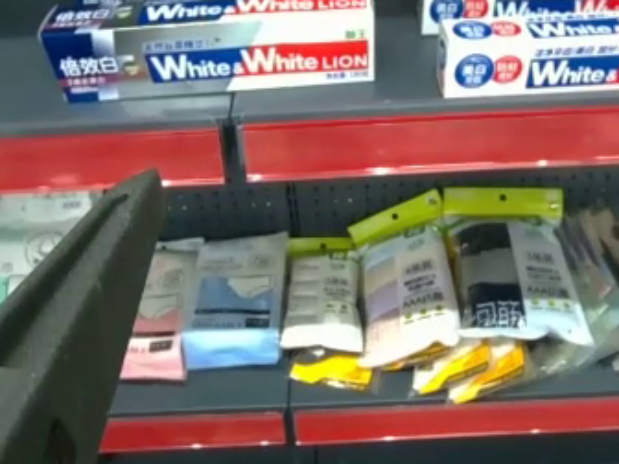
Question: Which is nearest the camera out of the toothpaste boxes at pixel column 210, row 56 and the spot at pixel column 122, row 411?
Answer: the toothpaste boxes at pixel column 210, row 56

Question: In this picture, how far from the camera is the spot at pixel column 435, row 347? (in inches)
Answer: 27.7 in

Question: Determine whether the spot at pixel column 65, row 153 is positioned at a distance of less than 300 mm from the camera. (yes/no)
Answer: no

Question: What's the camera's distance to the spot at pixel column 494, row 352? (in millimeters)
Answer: 681 mm

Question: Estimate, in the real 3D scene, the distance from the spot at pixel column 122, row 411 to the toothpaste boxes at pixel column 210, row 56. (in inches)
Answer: 19.2 in

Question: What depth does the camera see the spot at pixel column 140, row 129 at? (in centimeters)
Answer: 42.4 cm

